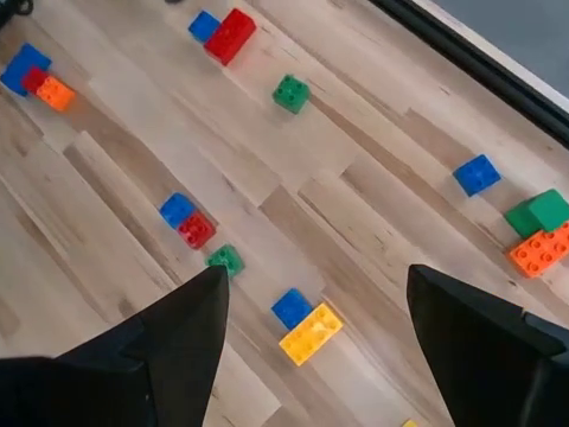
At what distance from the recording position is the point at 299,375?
0.42 m

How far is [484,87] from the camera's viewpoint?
0.43 meters

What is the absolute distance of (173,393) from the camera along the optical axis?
0.223 ft

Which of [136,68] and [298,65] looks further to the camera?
[136,68]

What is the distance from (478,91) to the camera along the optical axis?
0.43 metres

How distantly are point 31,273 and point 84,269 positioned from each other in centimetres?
7.7

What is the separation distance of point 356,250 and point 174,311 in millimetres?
367

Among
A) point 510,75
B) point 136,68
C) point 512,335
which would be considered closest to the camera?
point 512,335

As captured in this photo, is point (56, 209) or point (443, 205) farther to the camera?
point (56, 209)

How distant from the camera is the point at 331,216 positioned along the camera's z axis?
17.25 inches

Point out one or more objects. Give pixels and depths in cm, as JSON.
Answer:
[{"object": "green-on-orange block", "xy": [545, 231], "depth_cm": 37.5}]

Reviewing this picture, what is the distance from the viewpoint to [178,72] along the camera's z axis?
1.636 ft

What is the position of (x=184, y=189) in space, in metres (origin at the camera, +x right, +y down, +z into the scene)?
(-0.122, -0.030, 0.474)

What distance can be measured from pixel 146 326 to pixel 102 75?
1.775 ft

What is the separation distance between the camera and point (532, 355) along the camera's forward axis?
6.0 cm

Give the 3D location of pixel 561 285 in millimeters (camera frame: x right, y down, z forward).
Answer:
(281, 73, 387)

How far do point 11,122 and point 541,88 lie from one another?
26.25 inches

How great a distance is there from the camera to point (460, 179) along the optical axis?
0.41m
